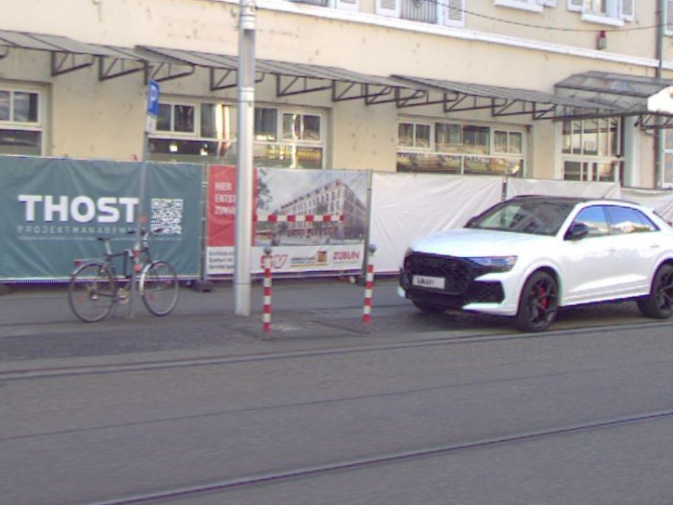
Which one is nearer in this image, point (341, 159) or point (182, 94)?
point (182, 94)

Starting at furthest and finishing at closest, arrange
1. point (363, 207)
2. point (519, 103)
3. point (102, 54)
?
1. point (519, 103)
2. point (363, 207)
3. point (102, 54)

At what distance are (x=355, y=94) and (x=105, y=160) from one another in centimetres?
577

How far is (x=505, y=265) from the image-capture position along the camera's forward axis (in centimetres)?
1224

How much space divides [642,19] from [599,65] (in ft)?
7.64

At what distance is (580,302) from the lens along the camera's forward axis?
1484 cm

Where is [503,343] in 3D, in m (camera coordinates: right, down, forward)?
(1.76, 0.94, 10.45)

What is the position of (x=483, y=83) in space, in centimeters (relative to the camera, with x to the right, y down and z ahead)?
(277, -317, 1825)

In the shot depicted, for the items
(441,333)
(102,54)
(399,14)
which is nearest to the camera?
(441,333)

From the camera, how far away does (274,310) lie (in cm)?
1219

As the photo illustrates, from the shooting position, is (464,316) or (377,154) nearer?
(464,316)

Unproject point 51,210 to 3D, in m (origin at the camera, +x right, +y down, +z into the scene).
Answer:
(-4.28, -0.59, 13.26)

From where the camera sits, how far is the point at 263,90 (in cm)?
1636

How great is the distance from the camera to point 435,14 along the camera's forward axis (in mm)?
18975

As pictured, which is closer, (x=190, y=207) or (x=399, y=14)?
(x=190, y=207)

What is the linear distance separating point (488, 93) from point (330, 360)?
12220 mm

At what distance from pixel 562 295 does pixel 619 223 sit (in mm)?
1778

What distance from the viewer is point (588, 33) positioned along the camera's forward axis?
72.3ft

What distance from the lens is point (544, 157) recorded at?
21240 mm

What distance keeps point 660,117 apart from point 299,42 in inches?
432

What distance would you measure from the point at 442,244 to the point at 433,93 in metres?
7.20

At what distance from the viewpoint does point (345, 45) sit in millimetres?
17496

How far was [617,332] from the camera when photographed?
11.5m
